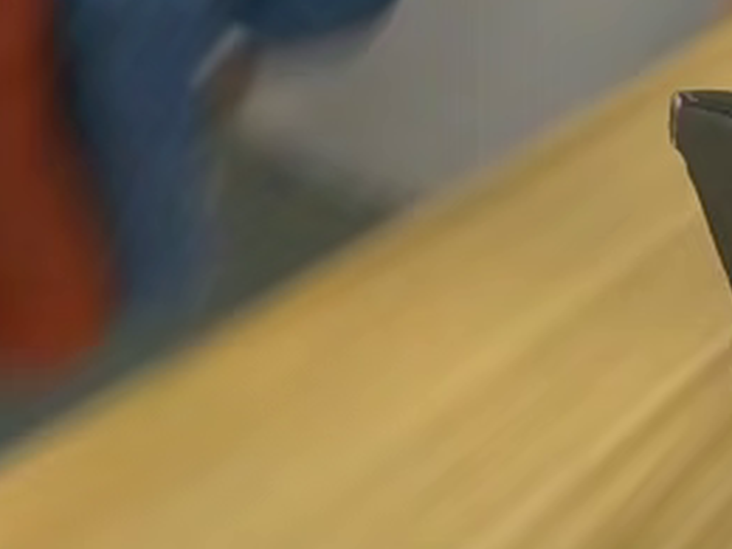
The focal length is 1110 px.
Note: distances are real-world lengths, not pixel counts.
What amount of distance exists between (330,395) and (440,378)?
3.5 cm

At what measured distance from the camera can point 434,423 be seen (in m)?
0.338

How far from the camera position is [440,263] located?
14.91 inches

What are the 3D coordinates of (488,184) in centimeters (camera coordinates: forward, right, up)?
(40.8, 4.4, 3.3)

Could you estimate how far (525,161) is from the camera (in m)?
0.419

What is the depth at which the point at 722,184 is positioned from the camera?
4.12 inches

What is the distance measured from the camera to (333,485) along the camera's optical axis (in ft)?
1.050

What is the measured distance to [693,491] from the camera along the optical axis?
1.104 ft

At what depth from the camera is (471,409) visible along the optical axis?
34.4cm

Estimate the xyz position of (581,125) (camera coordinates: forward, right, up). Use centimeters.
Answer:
(44.3, 8.4, 5.9)

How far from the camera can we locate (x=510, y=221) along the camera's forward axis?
397 millimetres

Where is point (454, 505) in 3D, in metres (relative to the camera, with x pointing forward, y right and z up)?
(0.322, 0.024, -0.063)

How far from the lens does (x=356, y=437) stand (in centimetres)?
33.1

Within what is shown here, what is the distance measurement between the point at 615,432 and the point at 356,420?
7.7 cm
